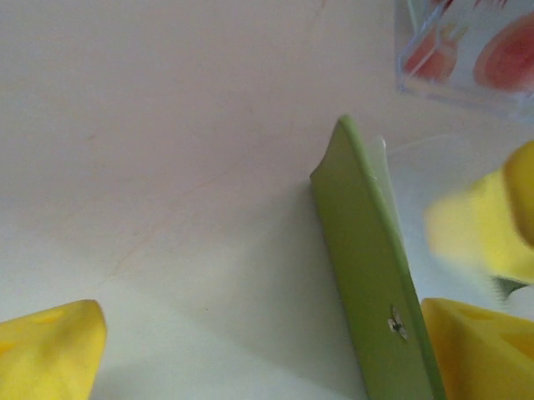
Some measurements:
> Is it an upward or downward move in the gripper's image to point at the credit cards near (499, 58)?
up
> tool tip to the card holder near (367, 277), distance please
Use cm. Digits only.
3.7
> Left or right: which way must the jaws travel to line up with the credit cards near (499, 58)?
right
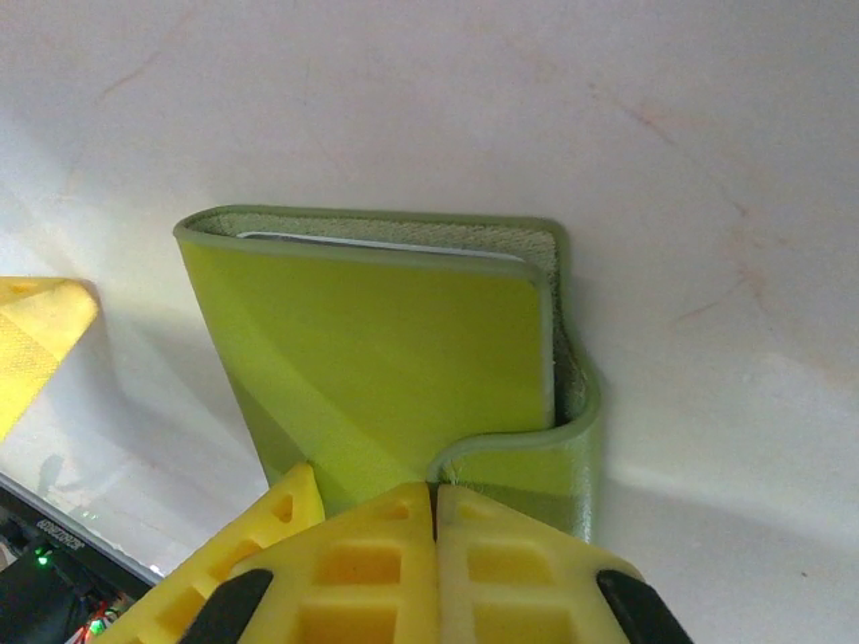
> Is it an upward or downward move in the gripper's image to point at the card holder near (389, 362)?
up
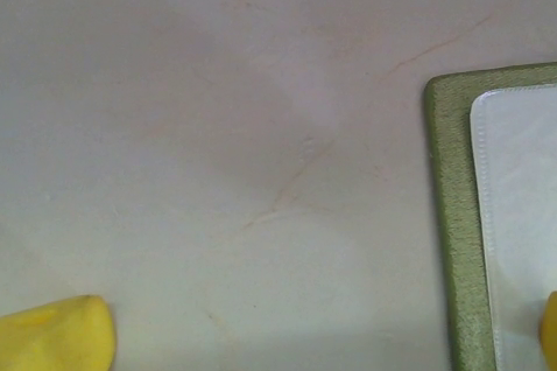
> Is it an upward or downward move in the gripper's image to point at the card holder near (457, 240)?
up
